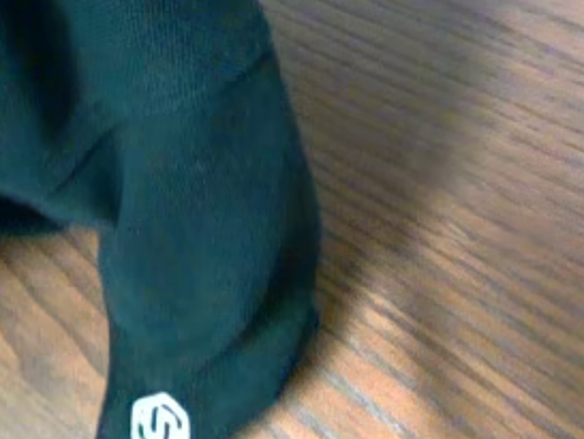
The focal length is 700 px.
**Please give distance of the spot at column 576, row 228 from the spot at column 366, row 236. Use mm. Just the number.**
60

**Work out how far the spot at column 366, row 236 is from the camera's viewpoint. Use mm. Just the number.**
237

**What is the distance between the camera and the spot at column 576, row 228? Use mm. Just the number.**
229

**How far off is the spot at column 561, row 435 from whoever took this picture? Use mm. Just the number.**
208

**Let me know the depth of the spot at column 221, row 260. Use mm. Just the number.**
178

